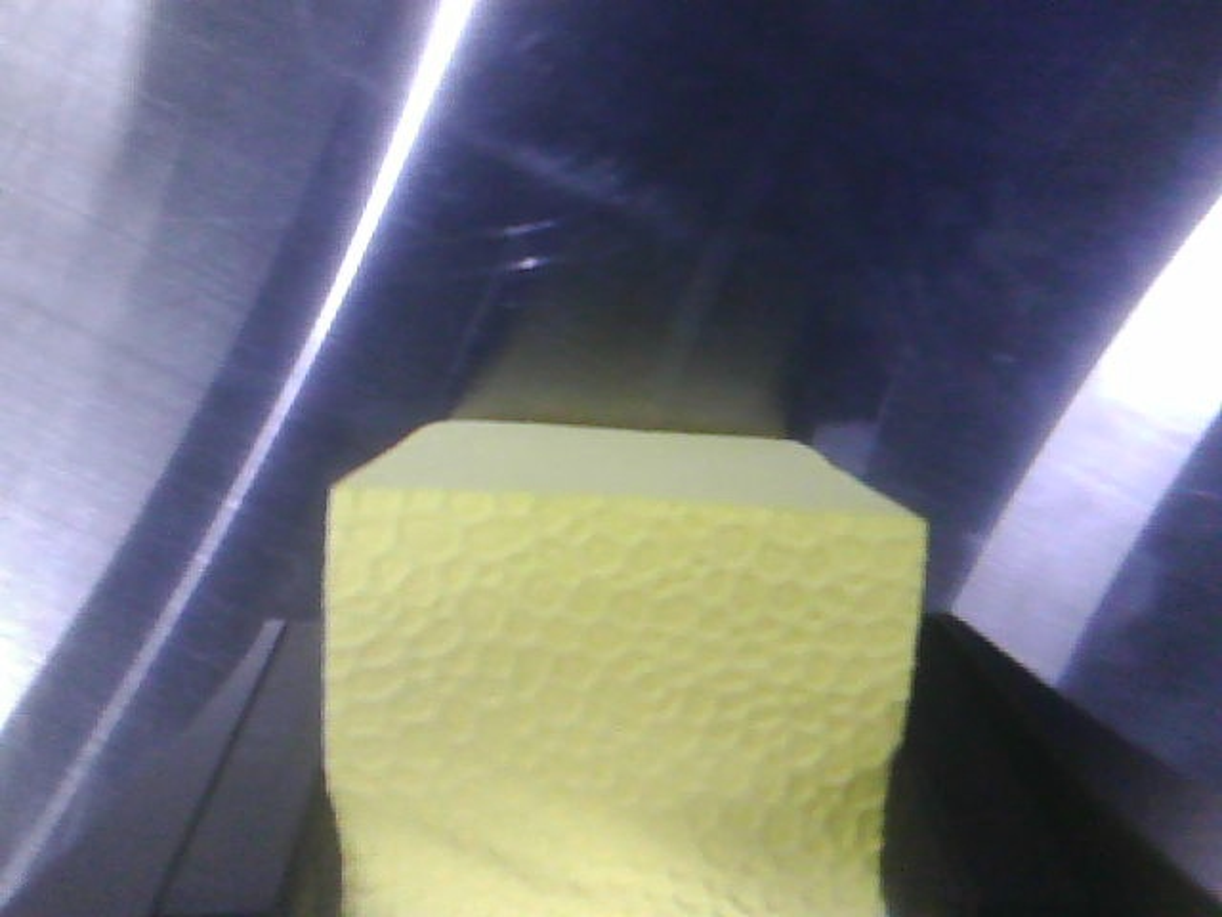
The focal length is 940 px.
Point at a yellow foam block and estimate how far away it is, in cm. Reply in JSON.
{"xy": [621, 650], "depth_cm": 8.3}
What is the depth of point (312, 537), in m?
0.160
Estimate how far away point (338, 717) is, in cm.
8.0
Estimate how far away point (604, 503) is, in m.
0.085
